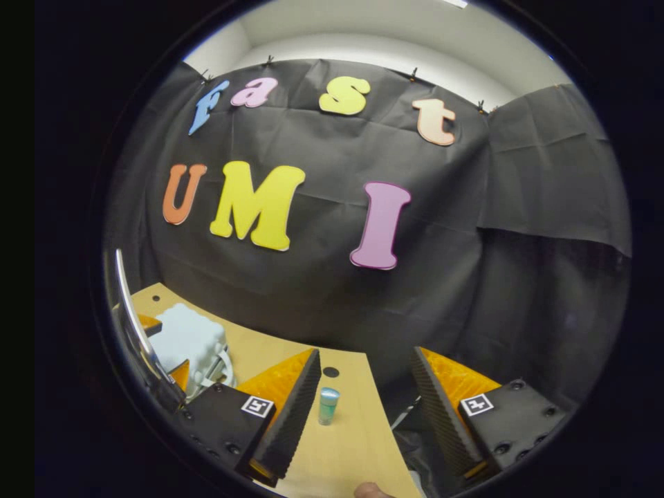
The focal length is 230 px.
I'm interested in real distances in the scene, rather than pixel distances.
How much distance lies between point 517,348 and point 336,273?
2.527ft

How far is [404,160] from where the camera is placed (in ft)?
2.508

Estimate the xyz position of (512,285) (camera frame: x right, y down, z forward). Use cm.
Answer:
(68.8, 14.2, 66.0)

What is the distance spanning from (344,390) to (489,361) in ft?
1.994

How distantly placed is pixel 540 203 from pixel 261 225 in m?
1.026

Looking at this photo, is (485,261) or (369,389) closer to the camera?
(369,389)

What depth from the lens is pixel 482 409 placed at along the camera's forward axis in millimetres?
49

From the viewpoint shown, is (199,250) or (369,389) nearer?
(369,389)

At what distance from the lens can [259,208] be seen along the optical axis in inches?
30.83

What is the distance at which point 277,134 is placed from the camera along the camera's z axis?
0.768 m

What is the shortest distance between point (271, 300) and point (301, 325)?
0.519 ft

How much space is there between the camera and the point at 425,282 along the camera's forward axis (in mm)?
805

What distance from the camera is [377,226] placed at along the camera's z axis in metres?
0.765

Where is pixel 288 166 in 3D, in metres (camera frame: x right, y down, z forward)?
(-0.163, -0.342, 0.772)

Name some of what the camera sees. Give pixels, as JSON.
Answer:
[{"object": "plain pale wall", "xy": [407, 59]}]

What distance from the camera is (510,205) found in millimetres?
680

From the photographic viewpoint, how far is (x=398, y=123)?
753mm
